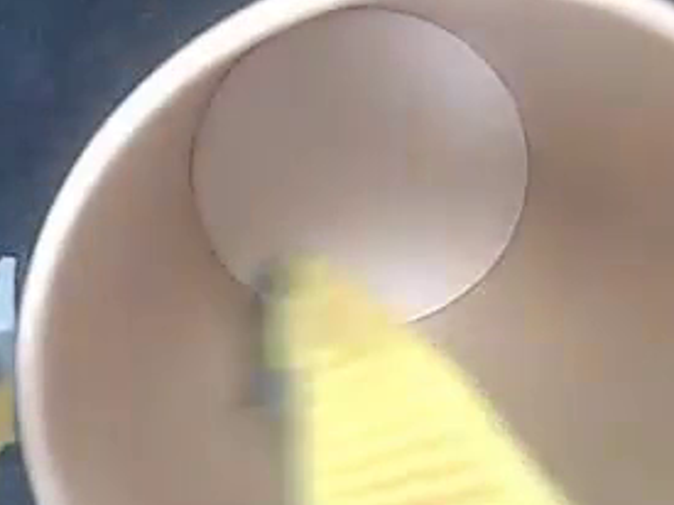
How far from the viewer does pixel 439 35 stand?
0.160 m

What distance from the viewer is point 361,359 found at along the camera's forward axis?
0.383ft

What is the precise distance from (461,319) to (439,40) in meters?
0.041

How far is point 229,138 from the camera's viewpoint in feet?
0.538

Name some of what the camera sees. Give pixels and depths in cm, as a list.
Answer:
- loose paper cup (466,322): 16.8 cm

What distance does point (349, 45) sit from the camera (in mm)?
160

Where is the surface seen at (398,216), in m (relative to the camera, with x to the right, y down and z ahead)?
(0.009, -0.005, 0.169)

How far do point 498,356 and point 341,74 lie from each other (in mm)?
44

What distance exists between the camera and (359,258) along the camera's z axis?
0.563 ft

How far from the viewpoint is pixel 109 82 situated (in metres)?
0.177

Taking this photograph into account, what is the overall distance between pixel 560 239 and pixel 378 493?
67mm

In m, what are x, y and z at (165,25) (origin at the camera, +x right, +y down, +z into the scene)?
(-0.027, -0.036, 0.174)

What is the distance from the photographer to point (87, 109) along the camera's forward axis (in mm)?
178

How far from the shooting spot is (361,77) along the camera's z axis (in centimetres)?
16.2

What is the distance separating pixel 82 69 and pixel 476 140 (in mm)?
63
